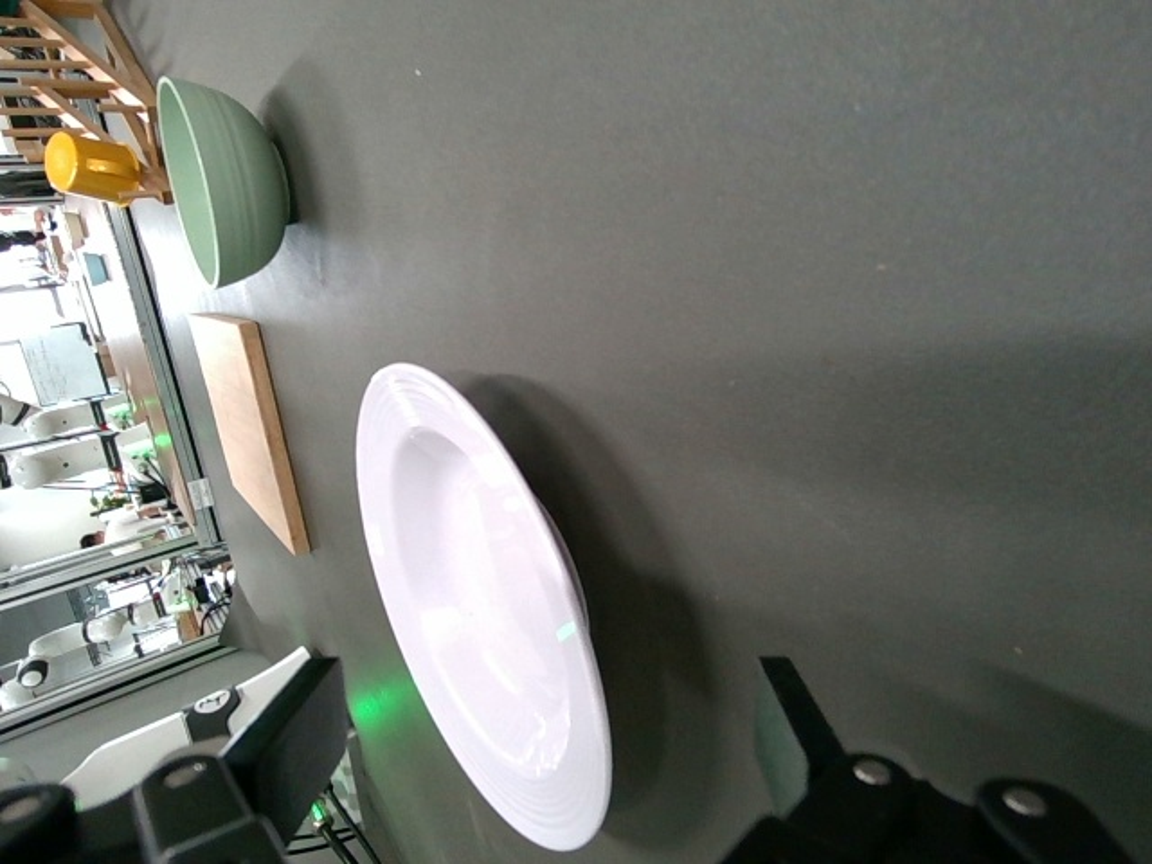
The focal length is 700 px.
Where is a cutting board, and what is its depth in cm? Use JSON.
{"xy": [229, 346], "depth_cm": 69.9}
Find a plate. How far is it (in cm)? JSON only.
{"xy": [470, 558], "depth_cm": 34.1}
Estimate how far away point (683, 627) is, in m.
0.237
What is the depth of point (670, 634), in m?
0.244
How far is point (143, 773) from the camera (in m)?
0.703
